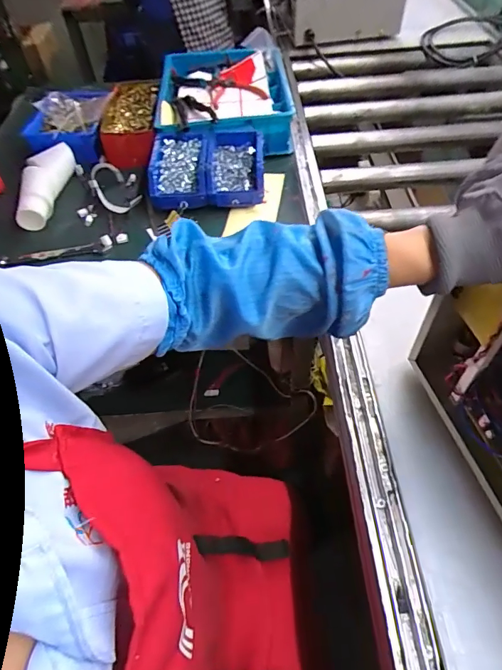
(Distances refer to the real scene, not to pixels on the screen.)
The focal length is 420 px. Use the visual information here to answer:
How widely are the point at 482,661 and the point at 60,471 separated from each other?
1.329 feet

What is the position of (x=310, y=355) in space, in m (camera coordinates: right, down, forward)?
(0.123, 0.043, 0.876)

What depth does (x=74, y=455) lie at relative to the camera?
26.3 cm

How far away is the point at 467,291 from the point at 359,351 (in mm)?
176

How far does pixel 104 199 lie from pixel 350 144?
59.2 centimetres

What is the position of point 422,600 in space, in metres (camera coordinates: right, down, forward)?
(0.168, 0.260, 0.414)

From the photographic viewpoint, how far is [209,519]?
561 mm

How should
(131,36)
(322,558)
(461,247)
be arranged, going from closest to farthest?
(461,247) < (322,558) < (131,36)

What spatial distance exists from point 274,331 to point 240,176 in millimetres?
513

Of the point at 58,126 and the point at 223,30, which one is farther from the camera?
the point at 223,30

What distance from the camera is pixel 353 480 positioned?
0.511 m

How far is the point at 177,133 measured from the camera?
821 mm

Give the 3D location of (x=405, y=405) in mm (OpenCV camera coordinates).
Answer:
(199, 90, 544)

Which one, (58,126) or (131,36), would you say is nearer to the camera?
(58,126)

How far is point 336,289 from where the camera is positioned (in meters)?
0.325

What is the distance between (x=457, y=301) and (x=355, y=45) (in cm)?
122.3

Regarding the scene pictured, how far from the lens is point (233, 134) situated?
82.9cm

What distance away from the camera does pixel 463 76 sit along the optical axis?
1.202 m

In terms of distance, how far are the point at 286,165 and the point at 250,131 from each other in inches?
4.29

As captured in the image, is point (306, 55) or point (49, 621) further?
point (306, 55)

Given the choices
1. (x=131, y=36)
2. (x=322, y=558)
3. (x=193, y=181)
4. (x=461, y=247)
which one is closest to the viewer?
(x=461, y=247)

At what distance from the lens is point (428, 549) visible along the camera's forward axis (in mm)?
439

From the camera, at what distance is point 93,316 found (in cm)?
28.1
